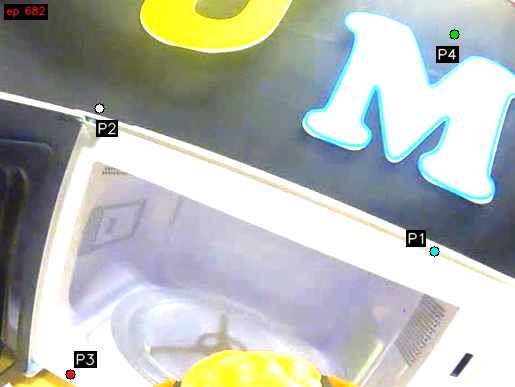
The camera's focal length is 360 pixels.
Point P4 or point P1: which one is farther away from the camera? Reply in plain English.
Point P4, it's more distant.
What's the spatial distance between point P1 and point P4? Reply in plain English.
About 549mm, straight-line.
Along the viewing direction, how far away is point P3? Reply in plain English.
Estimated at 222mm.
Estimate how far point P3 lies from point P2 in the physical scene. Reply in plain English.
482mm
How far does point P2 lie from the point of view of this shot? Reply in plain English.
It's roughly 557mm from the lens.
